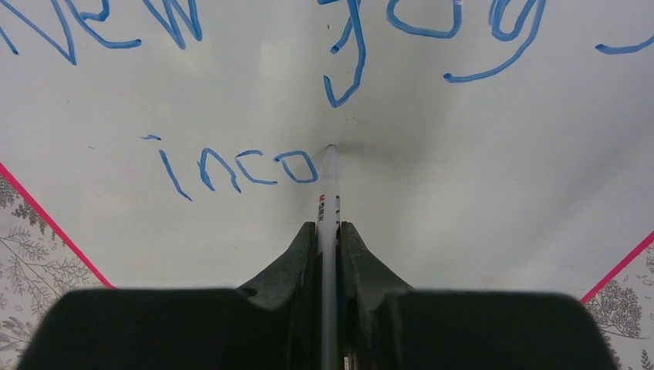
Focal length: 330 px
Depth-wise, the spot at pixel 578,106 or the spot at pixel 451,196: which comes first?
spot at pixel 578,106
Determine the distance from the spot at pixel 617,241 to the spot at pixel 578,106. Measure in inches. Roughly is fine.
5
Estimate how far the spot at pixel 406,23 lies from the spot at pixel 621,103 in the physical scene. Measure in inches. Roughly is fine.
4
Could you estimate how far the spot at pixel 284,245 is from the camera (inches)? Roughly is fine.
10
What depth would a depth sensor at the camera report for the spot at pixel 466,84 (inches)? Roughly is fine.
6
